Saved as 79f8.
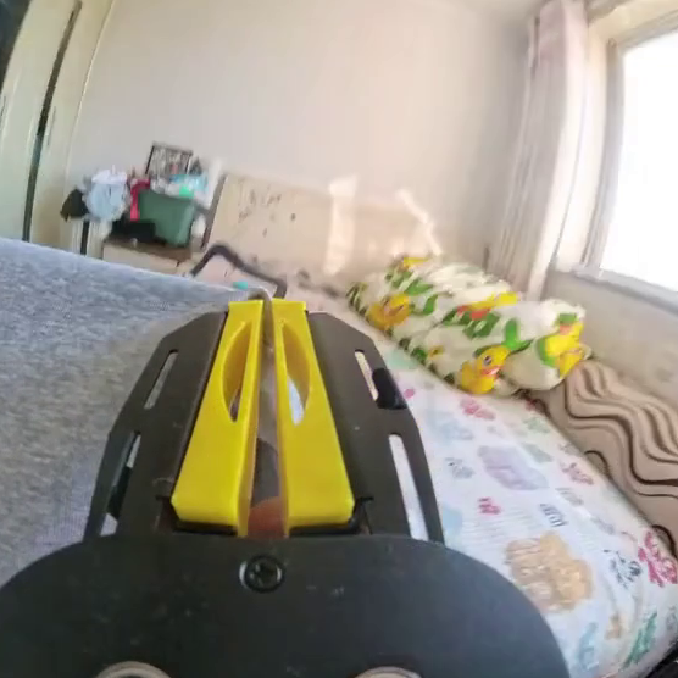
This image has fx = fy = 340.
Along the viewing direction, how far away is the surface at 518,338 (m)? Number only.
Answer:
1.31
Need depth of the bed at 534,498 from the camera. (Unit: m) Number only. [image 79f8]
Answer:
0.78
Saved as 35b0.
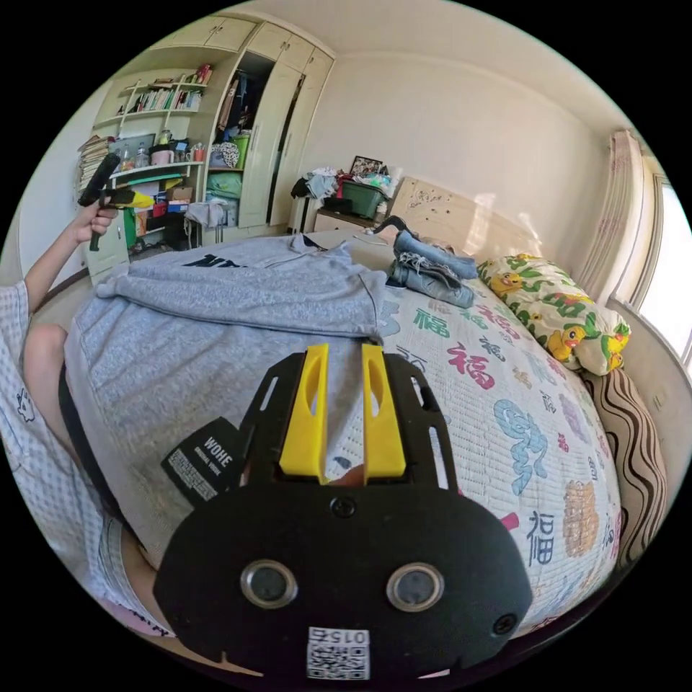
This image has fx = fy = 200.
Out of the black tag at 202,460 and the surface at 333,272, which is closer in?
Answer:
black tag at 202,460
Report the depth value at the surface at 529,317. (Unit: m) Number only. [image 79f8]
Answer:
1.33
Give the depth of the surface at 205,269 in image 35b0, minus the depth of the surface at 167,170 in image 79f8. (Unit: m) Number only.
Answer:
-1.98
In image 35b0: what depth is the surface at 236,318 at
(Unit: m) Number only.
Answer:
0.31
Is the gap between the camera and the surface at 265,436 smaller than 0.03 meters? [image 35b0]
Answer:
no
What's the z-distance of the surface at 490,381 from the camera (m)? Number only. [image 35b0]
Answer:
0.39
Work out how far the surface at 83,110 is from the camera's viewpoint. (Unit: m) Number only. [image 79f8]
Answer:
2.09
